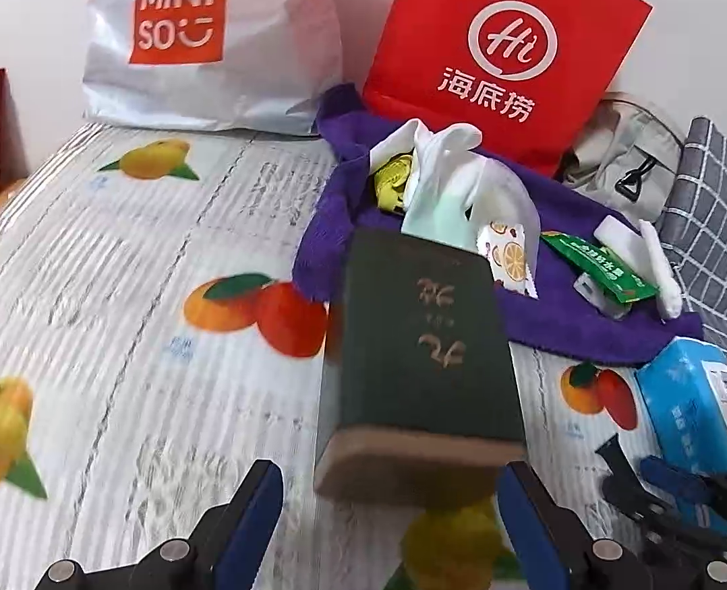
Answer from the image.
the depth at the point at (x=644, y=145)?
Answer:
38.3 centimetres from the camera.
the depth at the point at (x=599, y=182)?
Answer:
42.5 centimetres from the camera.
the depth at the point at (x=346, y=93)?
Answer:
37.3 centimetres from the camera.
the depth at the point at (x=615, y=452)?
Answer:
23.3 centimetres from the camera.
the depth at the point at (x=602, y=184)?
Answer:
42.2 centimetres from the camera.
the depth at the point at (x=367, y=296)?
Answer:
17.5 centimetres from the camera.
